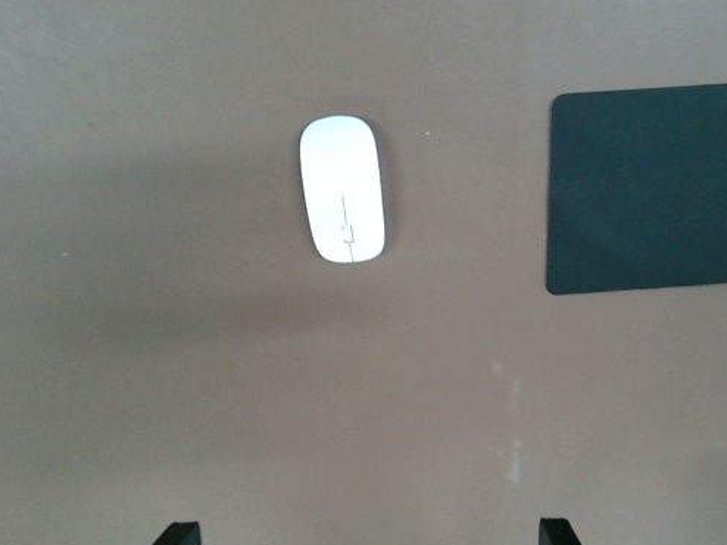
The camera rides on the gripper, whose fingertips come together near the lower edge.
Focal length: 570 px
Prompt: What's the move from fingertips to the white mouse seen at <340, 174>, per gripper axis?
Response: I'd say 0.042 meters to the left, 0.144 meters up and 0.280 meters forward.

